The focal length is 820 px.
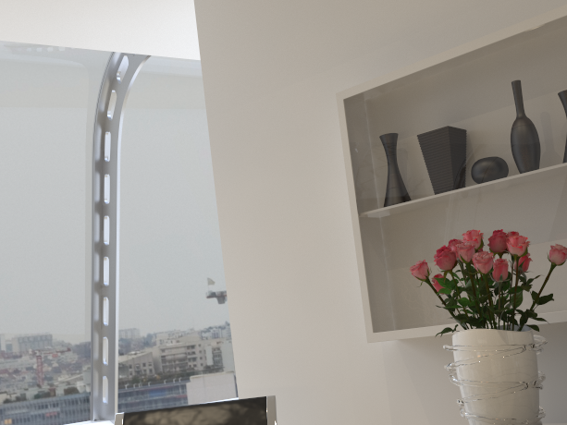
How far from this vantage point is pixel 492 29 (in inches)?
111

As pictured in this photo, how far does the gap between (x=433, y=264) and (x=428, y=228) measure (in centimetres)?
12

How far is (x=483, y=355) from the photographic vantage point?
84.3 inches

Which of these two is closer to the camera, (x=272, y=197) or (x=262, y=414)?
(x=262, y=414)

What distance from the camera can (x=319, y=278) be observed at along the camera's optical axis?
3300 millimetres

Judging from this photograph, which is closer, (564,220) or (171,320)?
(564,220)

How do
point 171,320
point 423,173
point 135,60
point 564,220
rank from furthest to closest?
1. point 171,320
2. point 135,60
3. point 423,173
4. point 564,220

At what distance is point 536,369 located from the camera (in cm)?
218

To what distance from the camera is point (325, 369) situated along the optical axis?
3264 millimetres

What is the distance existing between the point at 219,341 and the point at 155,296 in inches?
27.8

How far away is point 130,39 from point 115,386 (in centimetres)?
253

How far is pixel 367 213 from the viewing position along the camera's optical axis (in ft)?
9.63

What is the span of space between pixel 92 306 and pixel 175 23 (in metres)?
2.42

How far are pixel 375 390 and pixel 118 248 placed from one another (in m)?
3.05

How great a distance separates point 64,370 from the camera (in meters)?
5.89

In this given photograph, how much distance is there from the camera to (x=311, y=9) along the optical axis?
3.38 metres

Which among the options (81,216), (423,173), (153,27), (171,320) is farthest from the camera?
(171,320)

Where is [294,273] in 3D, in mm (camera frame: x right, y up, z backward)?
(46, -256, -3396)

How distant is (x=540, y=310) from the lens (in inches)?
97.2

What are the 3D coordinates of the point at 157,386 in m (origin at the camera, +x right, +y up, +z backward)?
(-0.98, -1.36, -6.32)

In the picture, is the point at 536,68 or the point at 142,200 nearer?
the point at 536,68

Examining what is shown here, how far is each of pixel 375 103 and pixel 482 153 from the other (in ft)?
1.55

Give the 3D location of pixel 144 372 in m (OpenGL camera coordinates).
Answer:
(-1.07, -1.24, -6.25)
